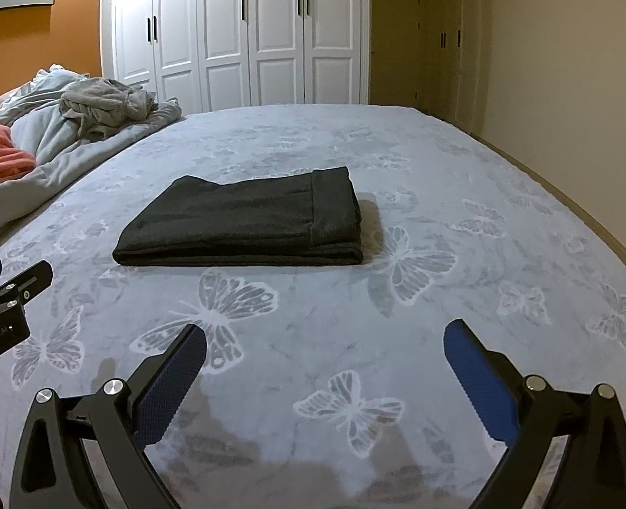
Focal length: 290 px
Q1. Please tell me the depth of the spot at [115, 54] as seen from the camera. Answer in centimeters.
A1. 156.0 cm

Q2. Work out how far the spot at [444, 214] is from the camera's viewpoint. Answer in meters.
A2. 0.385 m

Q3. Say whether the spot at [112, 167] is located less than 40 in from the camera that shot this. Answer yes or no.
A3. yes

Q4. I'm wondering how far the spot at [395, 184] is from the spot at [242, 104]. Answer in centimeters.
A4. 183.2 cm

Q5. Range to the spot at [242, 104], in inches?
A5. 74.2 in

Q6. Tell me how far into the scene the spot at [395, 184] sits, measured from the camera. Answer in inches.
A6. 18.6 in

